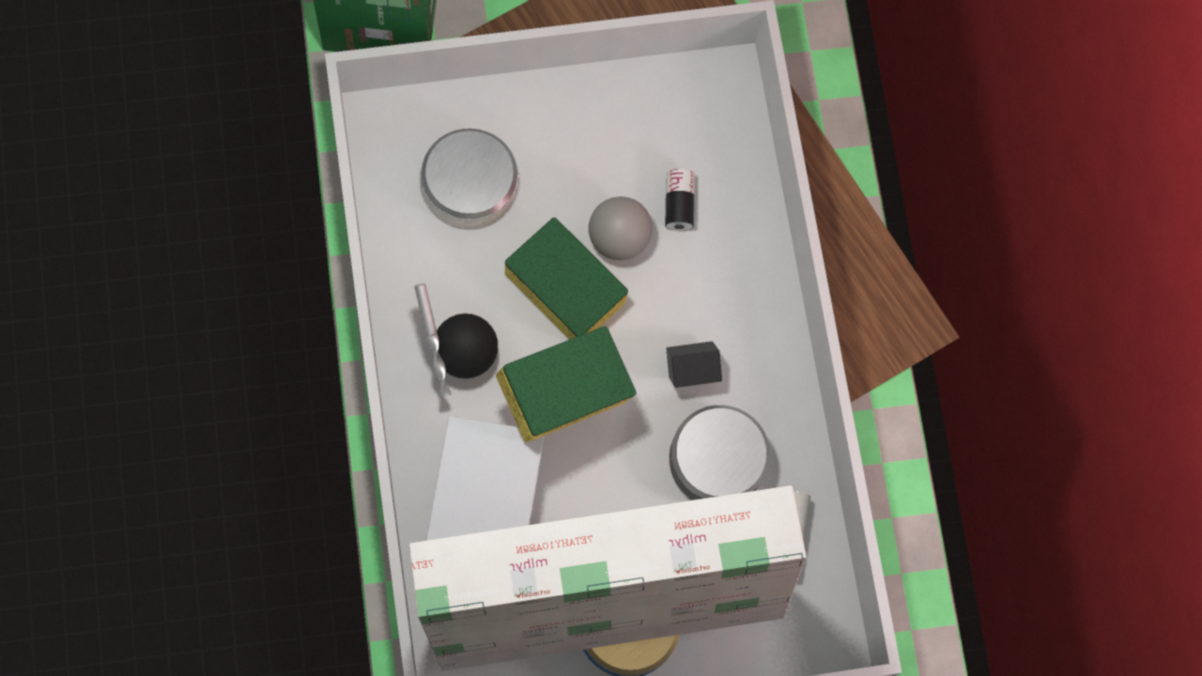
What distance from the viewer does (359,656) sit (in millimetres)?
2508

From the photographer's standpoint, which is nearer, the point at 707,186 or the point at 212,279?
the point at 707,186

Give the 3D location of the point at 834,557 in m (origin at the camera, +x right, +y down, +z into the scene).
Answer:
(0.201, 0.189, 1.687)

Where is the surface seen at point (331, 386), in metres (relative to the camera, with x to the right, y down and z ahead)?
(-0.359, 0.064, 2.598)

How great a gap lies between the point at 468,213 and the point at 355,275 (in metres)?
0.122

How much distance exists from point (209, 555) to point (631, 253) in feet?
3.414

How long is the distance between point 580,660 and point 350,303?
372mm

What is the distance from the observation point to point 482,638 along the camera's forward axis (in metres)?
1.515

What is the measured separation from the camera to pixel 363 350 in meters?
1.637

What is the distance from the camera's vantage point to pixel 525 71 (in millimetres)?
1787

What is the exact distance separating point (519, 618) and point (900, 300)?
1.634 feet

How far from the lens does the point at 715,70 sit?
179.9 centimetres

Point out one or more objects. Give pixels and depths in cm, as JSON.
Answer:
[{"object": "ball", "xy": [467, 345], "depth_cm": 166.0}, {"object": "sponge", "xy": [565, 280], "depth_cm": 169.9}]

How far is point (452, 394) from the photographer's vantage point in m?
1.705

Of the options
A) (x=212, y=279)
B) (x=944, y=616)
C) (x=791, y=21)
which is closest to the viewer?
(x=944, y=616)

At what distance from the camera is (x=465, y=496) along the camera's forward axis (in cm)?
161.8

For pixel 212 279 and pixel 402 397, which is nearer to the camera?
pixel 402 397

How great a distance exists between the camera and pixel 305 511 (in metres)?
2.553
